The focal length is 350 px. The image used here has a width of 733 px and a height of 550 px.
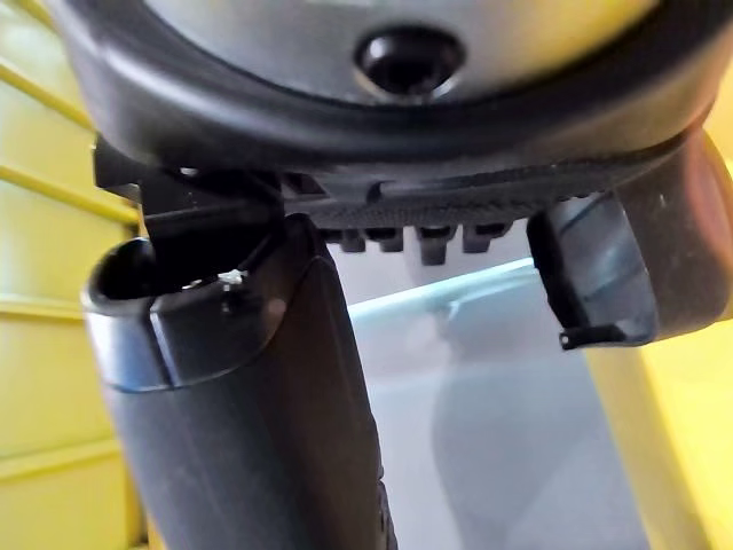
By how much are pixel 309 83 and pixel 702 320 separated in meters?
0.128

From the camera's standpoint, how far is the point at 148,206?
6.6 cm

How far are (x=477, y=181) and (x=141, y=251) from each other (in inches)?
2.71

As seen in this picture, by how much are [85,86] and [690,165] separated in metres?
0.137

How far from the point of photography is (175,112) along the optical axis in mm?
52

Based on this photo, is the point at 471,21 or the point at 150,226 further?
the point at 150,226

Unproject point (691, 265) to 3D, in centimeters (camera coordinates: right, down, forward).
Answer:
(9.1, -0.5, 9.9)

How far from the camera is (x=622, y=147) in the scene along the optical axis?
0.060 m

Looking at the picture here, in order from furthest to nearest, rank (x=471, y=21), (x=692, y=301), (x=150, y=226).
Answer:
1. (x=692, y=301)
2. (x=150, y=226)
3. (x=471, y=21)

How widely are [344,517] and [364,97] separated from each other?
3.12 inches

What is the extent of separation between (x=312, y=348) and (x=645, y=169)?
0.240ft

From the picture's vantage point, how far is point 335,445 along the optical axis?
6.9 cm

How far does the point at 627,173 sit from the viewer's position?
6.7 cm

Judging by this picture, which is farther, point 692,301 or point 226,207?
point 692,301

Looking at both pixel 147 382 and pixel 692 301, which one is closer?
pixel 147 382

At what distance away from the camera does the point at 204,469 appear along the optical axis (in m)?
0.056

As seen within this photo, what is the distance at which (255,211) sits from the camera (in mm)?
66

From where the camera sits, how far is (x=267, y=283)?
0.199ft

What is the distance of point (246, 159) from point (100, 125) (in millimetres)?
30

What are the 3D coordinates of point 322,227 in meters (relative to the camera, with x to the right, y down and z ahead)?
(-0.015, -0.016, 0.101)

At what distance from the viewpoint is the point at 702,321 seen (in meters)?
0.105

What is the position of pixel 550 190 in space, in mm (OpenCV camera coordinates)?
(36, -18, 71)

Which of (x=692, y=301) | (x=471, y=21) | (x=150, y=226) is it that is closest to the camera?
(x=471, y=21)
